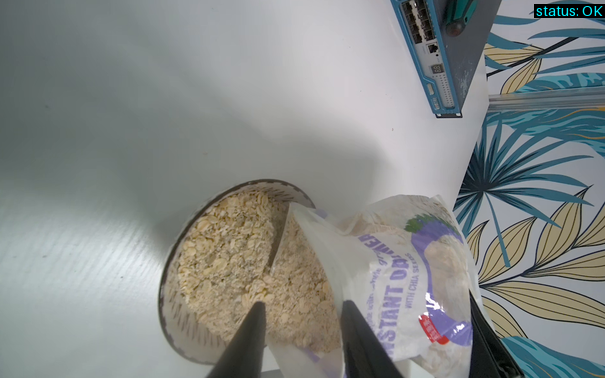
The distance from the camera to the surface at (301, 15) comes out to nineteen centimetres.
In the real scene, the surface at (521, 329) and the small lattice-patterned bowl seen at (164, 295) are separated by seventy-two centimetres, point to point.
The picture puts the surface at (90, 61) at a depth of eleven centimetres.
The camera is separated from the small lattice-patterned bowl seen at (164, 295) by eleven centimetres.
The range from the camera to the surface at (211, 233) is fourteen centimetres.
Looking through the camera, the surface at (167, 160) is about fourteen centimetres away.
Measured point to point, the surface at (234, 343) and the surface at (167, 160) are twelve centimetres apart.
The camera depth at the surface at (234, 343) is seven centimetres.
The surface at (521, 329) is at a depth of forty-nine centimetres.
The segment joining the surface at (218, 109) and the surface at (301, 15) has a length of eleven centimetres.
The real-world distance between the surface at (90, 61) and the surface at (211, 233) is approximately eleven centimetres.
